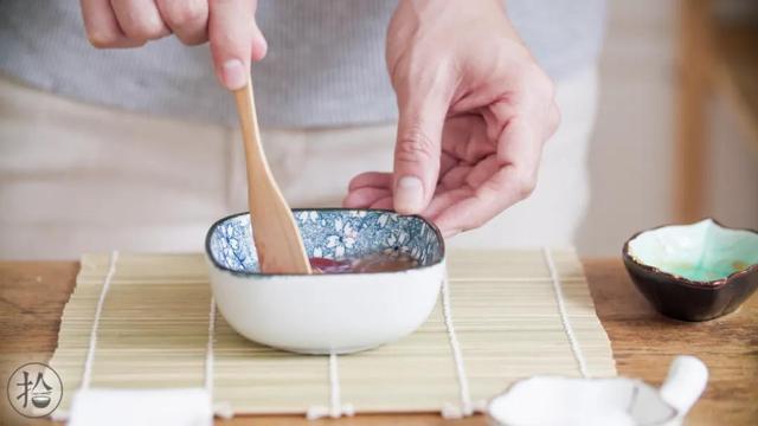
<question>What's the camera depth reading for the bamboo mat at column 387, row 378? No need to be exact.</question>
<answer>88 cm</answer>
<question>Distance from the ceramic bowl at column 327, row 294 to the bamboo mat at column 387, row 378? No need to be exact.</question>
<answer>5 cm</answer>
<question>Give me the depth of the bamboo spoon at column 268, row 201. No need to be exact.</question>
<answer>92 cm</answer>
<question>Camera distance of the ceramic bowl at column 327, row 294? No need to be exact.</question>
<answer>87 cm</answer>
<question>Say the depth of the point at column 518, row 288. No need to be exact.</question>
<answer>100 cm</answer>
<question>How far back from the lens is the point at column 384, row 355? No need to be exact.</question>
<answer>91 cm</answer>
<question>How much distance lies between the point at column 222, row 232 and the bamboo spoon at column 268, row 201, point to point? No need to be exact.</question>
<answer>4 cm</answer>
<question>Estimate the real-world distance between the point at column 57, row 118 and the point at column 518, row 288. No need to be exact.</question>
<answer>33 cm</answer>
